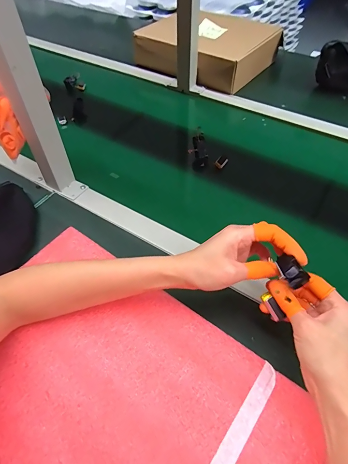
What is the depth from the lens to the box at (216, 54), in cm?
83.3
